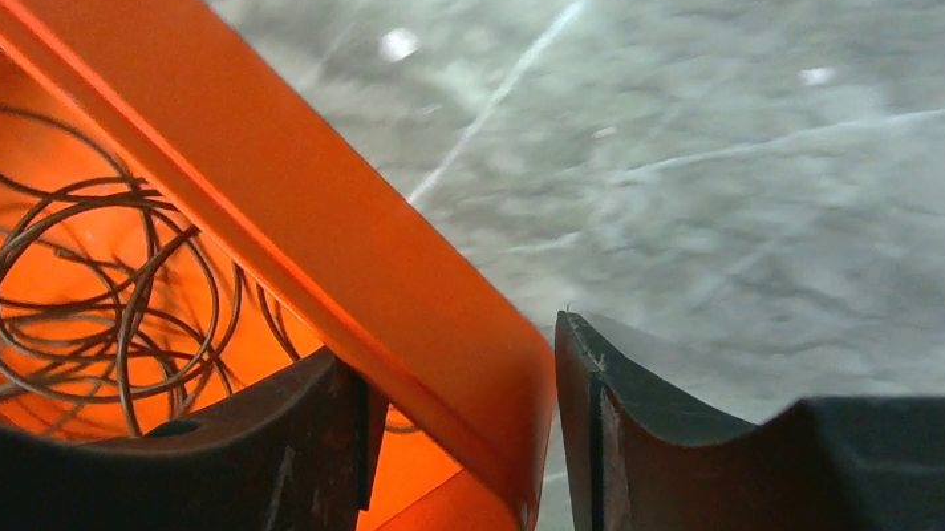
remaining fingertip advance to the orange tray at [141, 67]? Something like 1.8 cm.
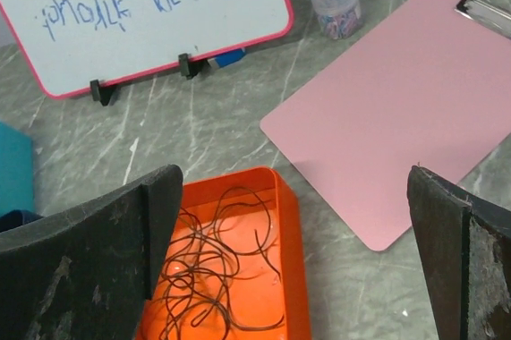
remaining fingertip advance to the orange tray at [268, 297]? Something like 3.3 cm.
